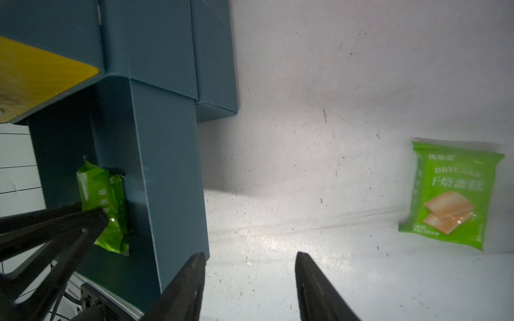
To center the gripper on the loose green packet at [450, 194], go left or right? Right
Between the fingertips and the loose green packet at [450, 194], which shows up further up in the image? The loose green packet at [450, 194]
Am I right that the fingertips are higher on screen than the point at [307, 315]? Yes
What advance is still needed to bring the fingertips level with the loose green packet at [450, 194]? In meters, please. Roughly 0.056 meters
